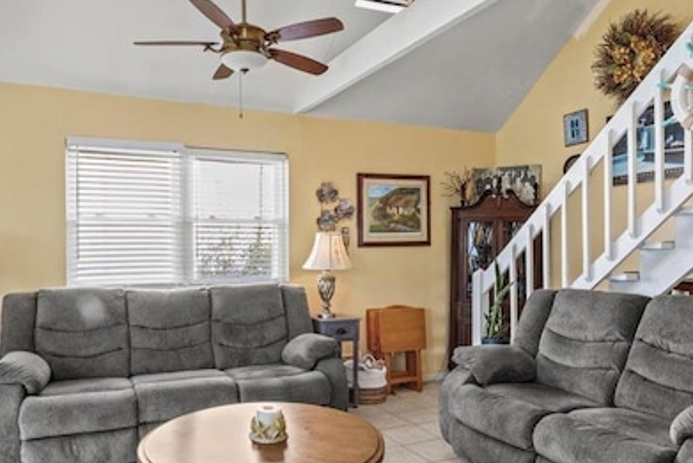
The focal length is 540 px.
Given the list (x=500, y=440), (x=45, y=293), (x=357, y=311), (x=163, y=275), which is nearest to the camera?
(x=500, y=440)

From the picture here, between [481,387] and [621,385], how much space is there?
0.70 m

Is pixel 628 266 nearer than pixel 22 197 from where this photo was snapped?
No

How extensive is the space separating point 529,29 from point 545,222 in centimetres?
178

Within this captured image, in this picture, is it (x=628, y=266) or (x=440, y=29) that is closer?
(x=440, y=29)

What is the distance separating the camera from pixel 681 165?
4.16 metres

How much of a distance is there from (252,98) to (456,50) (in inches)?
69.5

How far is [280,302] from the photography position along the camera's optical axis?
13.9 ft

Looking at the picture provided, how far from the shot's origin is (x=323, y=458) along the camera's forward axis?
195 cm

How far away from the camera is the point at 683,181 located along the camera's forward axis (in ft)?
10.7

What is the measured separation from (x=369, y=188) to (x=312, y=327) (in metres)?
1.52

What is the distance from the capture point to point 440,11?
142 inches

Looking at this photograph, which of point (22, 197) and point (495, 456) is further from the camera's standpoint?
point (22, 197)

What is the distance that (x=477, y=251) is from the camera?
5112 mm

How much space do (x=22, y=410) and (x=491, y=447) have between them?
258cm

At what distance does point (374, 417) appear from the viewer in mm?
4190

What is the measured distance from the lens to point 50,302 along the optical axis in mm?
3519

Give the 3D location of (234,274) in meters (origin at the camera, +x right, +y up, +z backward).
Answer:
(-0.98, -0.37, -4.60)

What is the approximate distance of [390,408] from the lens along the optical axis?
4.43m

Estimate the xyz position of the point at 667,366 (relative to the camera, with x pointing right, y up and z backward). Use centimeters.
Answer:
(155, -67, -277)

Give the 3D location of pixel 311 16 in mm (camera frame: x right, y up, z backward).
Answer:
(-281, 1571, -4120)

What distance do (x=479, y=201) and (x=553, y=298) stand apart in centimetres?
170

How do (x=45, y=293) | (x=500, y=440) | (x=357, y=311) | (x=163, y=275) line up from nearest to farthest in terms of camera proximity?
(x=500, y=440) → (x=45, y=293) → (x=163, y=275) → (x=357, y=311)
